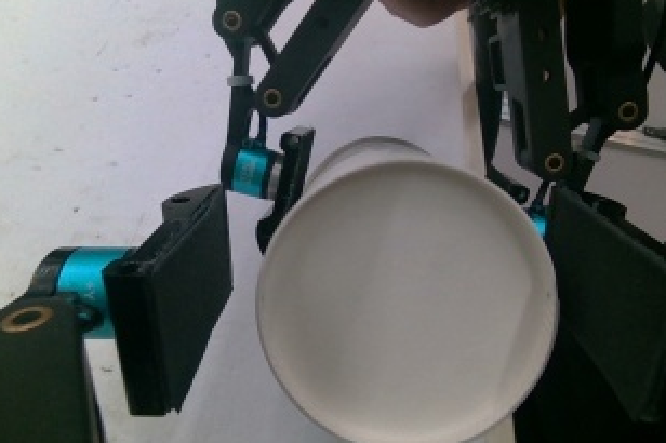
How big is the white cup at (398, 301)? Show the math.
Physical size ≈ 4.8 cm
Opposite edges: (273, 241), (542, 371)
Size in the image = sqrt((542 - 273)^2 + (371 - 241)^2) = 299 px
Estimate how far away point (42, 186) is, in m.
0.238
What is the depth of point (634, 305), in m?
0.074
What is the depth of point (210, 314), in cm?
10.1
